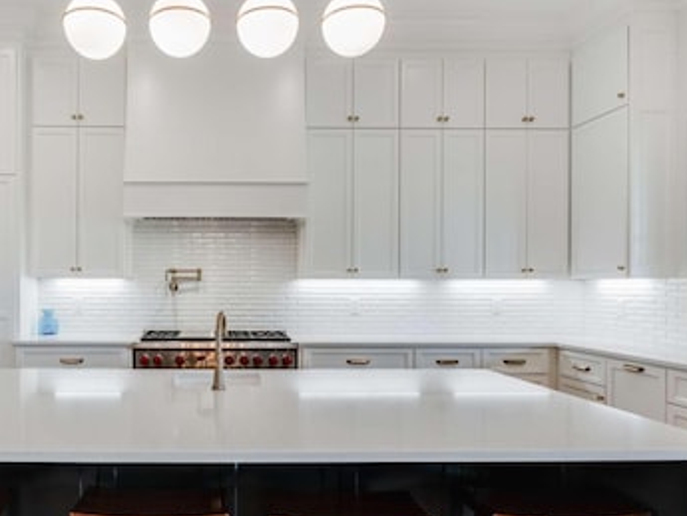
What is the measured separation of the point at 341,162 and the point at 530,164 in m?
1.35

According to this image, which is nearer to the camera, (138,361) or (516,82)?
(138,361)

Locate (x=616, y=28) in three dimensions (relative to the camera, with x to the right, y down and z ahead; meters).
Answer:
(1.68, -1.44, 4.36)

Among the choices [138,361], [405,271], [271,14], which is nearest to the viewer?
[271,14]

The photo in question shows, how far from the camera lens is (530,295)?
197 inches

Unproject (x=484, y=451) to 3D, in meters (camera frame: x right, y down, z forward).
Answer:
(0.32, 0.46, 1.51)

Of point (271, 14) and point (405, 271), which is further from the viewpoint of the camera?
point (405, 271)

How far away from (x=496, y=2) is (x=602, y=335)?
2432 millimetres

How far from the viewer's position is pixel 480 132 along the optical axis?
4.68m

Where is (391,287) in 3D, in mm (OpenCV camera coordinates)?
(335, 235, 4812)

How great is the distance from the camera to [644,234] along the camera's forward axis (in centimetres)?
421

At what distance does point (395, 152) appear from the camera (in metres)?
4.56

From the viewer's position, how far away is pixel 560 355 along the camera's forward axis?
4.48m

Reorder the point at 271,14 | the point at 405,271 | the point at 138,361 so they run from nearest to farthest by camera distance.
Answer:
the point at 271,14 → the point at 138,361 → the point at 405,271

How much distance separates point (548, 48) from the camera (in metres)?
4.76

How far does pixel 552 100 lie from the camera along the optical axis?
476cm

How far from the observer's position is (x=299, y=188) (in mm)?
4259

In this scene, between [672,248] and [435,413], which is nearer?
[435,413]

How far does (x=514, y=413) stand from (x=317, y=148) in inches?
113

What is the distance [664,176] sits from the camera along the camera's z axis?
4.22 meters

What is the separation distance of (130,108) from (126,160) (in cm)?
36

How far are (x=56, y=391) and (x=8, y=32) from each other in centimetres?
302

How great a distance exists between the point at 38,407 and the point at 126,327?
2.76 m
